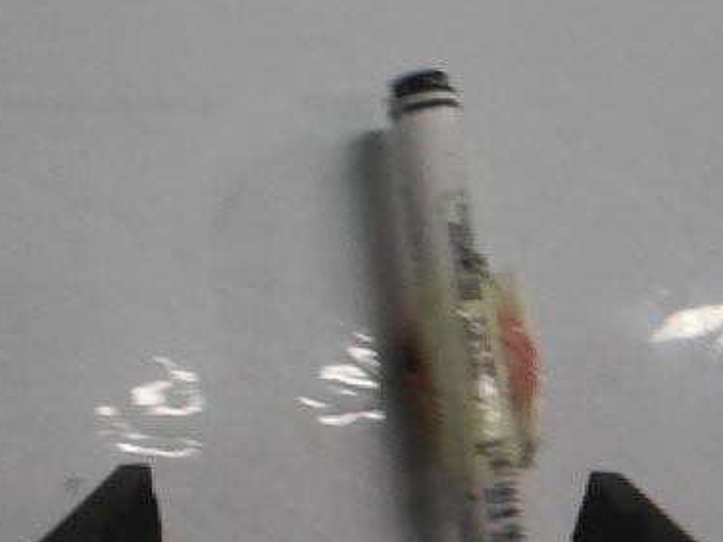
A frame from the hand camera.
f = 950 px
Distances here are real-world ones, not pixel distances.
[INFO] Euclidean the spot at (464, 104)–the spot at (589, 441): 8.5 cm.
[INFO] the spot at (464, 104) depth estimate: 22.3 cm.
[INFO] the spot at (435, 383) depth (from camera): 20.1 cm.
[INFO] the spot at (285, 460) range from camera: 20.2 cm.
